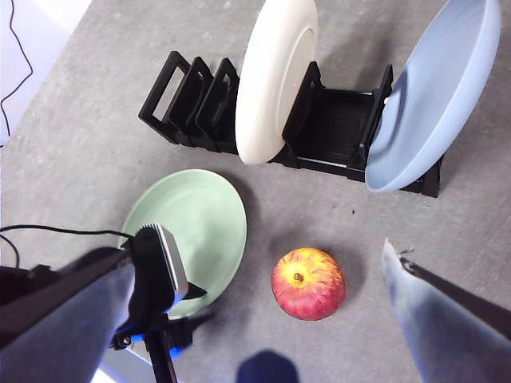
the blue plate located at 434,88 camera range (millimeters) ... 365
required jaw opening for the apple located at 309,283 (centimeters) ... 7.3
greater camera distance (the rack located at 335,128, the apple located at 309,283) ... rack
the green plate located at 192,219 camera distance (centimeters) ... 51.1
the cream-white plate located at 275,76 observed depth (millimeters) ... 325
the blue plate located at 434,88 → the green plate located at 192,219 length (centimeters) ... 34.2
